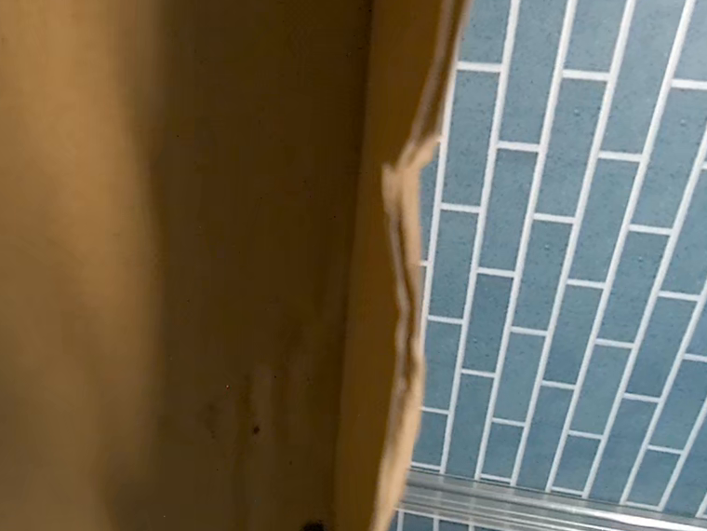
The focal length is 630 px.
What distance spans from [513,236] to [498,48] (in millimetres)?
169

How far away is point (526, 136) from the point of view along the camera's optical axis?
529mm

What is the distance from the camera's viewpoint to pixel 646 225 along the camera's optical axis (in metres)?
0.561

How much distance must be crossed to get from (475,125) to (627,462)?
0.420m

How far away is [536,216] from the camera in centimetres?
57.2

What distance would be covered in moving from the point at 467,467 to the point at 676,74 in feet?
1.569

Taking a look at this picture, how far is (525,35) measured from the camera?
18.95 inches

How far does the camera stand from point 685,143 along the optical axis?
0.514 meters

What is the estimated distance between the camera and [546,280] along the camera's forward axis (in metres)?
0.610

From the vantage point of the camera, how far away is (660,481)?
74.4 centimetres

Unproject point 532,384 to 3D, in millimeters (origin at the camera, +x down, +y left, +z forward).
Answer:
(113, -188, 689)

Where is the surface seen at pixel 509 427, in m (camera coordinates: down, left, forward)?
(0.164, -0.172, 0.731)

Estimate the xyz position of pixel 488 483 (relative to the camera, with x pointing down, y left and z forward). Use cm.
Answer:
(23.7, -15.9, 78.7)

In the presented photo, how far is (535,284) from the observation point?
2.021 feet

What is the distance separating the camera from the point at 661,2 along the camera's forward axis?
45.4 cm
